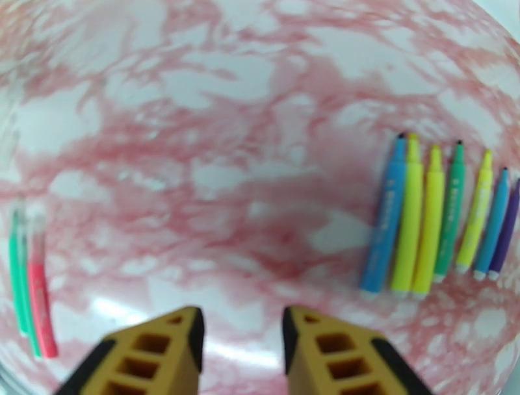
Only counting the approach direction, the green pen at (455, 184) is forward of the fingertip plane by 4 inches.
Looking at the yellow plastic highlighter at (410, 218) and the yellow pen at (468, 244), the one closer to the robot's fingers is the yellow plastic highlighter.
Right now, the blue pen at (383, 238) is 5 inches from the gripper tips.
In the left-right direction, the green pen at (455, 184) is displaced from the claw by 7 inches to the right.
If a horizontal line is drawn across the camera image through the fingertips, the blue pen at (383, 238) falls above it.
